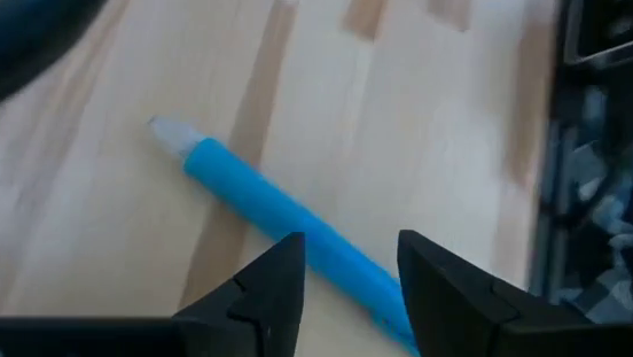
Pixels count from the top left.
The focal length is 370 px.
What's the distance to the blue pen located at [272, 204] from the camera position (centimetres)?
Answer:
Somewhere near 12.0cm.
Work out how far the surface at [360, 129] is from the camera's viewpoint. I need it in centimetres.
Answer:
Maybe 14.8cm.
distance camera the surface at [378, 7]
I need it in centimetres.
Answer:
Maybe 16.0cm.
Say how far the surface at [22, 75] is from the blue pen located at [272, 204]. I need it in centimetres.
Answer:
Straight line: 8.2cm.
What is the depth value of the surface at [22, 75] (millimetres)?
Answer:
Around 109mm.
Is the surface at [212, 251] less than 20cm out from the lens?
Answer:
yes
